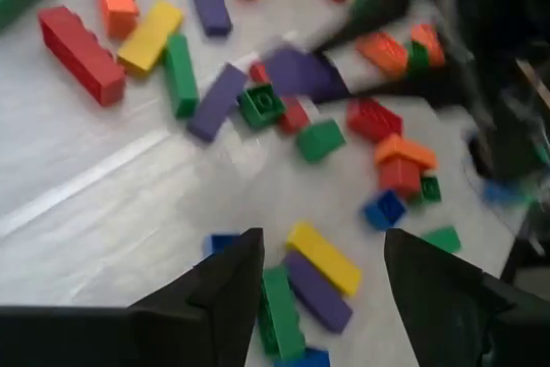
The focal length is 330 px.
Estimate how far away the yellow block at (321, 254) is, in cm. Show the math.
Real size ≈ 8.1 cm
Edges: (291, 229), (359, 286)
Apparent size = √((359 - 291)² + (286 - 229)²) = 89 px
Distance = focal length · real size / apparent size = 330 · 8.1 / 89 = 30.0 cm
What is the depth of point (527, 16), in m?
0.149
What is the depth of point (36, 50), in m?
0.244
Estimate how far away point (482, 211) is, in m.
0.447
